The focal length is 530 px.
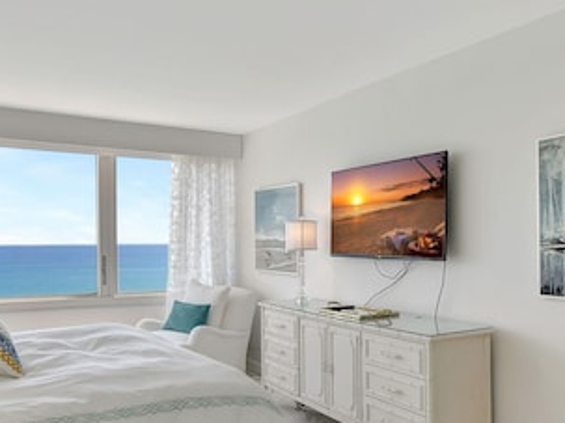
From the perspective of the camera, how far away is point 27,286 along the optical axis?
5312mm

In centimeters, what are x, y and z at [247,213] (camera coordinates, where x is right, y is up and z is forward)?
(-38, -2, 545)

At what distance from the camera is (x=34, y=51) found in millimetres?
3102

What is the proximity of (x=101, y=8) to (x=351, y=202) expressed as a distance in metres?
2.16

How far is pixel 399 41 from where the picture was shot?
121 inches

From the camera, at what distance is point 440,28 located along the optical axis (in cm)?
290

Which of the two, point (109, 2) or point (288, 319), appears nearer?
point (109, 2)

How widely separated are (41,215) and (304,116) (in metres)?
2.86

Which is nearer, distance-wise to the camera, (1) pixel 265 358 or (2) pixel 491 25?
(2) pixel 491 25

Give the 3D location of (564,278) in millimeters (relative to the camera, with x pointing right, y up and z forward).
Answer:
(1383, -333, 2655)

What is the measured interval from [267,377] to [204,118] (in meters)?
2.39

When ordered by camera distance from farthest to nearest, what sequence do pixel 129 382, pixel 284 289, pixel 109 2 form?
1. pixel 284 289
2. pixel 109 2
3. pixel 129 382

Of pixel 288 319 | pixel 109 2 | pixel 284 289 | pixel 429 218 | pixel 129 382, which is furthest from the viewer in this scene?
pixel 284 289

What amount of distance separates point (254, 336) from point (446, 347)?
2669 mm

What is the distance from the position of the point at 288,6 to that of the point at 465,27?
1000 mm

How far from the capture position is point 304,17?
2.72 metres

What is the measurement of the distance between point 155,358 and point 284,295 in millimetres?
2593

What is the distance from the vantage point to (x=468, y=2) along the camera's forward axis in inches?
102

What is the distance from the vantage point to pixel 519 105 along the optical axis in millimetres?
2904

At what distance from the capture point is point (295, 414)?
396cm

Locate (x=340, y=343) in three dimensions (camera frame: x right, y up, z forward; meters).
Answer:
(0.37, -0.85, 3.40)

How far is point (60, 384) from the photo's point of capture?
1946mm

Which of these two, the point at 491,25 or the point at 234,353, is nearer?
the point at 491,25
